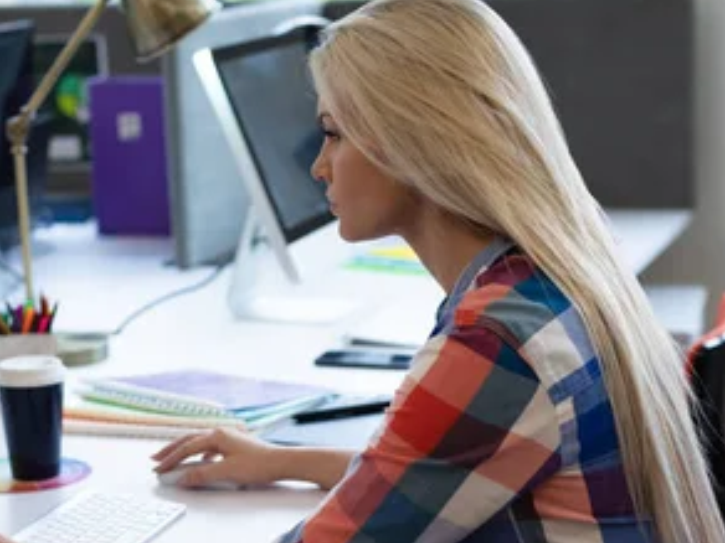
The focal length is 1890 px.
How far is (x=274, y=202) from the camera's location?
9.13 ft

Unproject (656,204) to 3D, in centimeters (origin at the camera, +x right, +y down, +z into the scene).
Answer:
(60, -14, 391)

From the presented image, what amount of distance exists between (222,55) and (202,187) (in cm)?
49

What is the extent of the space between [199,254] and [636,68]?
1108 millimetres

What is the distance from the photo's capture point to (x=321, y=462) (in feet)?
6.57

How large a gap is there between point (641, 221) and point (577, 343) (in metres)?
2.22

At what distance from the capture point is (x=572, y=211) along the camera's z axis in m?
1.66

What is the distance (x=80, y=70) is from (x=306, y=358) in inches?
51.3

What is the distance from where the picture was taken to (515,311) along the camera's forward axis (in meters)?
1.58

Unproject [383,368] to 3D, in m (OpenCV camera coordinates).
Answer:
(0.03, 0.13, 2.54)

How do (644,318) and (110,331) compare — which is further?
(110,331)

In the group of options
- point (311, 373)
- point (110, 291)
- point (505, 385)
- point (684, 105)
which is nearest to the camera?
point (505, 385)

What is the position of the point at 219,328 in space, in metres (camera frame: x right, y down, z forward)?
(-0.21, 0.09, 2.82)

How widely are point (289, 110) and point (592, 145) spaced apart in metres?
1.20

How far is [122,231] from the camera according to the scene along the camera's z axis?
3.61 m

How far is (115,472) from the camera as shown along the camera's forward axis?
2079mm

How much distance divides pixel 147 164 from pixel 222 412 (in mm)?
1358

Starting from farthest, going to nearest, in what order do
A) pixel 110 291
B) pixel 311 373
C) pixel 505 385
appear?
pixel 110 291, pixel 311 373, pixel 505 385

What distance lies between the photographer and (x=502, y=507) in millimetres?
1573

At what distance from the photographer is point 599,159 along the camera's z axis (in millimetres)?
3940

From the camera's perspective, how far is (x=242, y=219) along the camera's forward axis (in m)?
3.43

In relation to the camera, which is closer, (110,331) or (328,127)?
(328,127)

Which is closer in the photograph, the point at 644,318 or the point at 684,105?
the point at 644,318
